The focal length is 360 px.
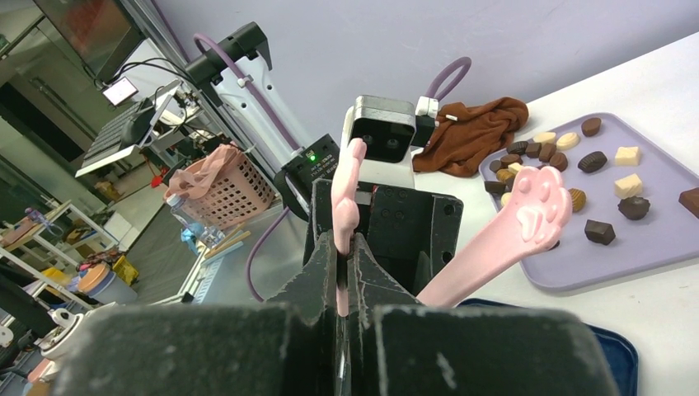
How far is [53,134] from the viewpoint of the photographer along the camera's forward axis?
14.420 feet

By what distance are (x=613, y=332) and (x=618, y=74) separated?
526 millimetres

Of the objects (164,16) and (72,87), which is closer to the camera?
(164,16)

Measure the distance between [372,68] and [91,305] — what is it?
131.24 inches

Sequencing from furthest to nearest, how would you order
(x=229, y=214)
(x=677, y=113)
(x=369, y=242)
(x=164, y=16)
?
(x=229, y=214) → (x=164, y=16) → (x=677, y=113) → (x=369, y=242)

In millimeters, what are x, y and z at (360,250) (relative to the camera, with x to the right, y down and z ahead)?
(4, 17, 118)

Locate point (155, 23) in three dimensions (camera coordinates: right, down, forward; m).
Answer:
(-0.379, -0.346, 0.696)

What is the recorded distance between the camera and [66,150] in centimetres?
449.7

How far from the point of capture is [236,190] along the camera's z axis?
37.21 inches

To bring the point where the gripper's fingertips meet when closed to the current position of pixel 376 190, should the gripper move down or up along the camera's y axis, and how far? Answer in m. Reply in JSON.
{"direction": "up", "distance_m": 0.023}

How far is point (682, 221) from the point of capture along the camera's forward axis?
1.310ft

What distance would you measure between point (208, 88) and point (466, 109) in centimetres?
48.5

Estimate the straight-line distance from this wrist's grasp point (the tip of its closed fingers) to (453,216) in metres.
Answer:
0.118

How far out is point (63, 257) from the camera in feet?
12.746

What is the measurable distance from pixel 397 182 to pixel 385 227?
0.116 ft

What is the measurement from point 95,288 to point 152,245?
911 millimetres

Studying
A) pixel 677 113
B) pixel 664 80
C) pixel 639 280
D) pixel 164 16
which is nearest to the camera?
pixel 639 280

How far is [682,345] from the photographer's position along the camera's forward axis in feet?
1.057

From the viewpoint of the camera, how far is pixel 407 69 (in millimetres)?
752

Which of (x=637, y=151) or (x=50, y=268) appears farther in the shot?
(x=50, y=268)

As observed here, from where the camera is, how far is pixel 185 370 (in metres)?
0.031

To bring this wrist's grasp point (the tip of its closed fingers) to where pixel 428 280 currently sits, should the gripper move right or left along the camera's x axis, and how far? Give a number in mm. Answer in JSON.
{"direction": "right", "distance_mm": 52}

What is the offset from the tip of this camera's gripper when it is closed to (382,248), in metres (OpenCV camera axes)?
(0.026, 0.017, 0.097)

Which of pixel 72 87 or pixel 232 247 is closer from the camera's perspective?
pixel 232 247

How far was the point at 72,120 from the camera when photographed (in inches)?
173.48

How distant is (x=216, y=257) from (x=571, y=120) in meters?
0.851

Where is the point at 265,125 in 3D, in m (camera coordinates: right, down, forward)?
(-0.090, -0.080, 0.388)
